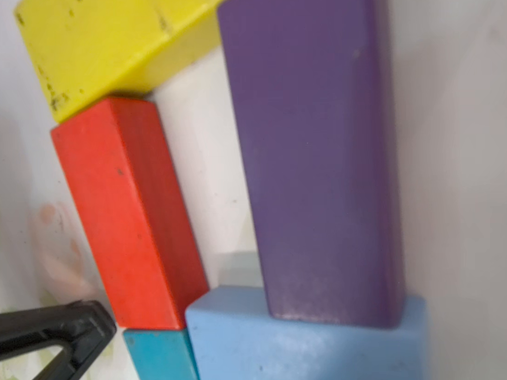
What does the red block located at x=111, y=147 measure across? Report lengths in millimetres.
Approx. 32mm.

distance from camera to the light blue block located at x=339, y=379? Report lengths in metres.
Approx. 0.066m.

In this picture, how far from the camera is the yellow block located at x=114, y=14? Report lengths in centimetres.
Approx. 7.0cm.

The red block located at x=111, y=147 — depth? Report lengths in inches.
Approx. 3.2in.

